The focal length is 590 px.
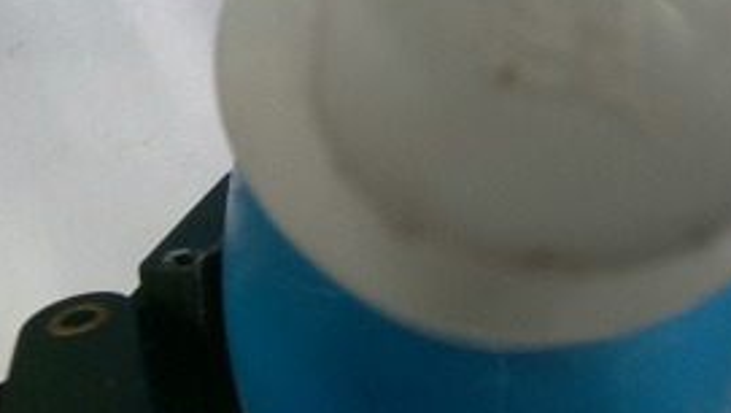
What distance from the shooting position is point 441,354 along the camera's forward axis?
65mm

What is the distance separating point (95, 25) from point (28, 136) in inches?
2.22

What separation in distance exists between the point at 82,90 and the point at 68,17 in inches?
1.59

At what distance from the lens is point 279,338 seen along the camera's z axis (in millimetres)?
71

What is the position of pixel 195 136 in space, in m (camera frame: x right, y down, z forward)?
(-0.068, -0.029, 0.246)

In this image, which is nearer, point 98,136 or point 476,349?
point 476,349

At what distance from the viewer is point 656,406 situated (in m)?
0.065

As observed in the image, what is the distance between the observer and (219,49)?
0.256 metres

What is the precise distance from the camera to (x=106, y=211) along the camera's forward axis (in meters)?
0.241

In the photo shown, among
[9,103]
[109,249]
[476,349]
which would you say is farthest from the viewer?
[9,103]

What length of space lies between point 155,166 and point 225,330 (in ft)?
0.595

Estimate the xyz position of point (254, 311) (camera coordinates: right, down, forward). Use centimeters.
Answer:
(-1.3, 1.2, 7.4)

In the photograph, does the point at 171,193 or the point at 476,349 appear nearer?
the point at 476,349

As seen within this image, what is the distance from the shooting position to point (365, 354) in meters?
0.067

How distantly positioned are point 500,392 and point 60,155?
237mm

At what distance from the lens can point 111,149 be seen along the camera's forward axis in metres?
0.249

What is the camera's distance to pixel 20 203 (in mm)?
248

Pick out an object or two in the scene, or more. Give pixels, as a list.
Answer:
- white cap (538, 63)
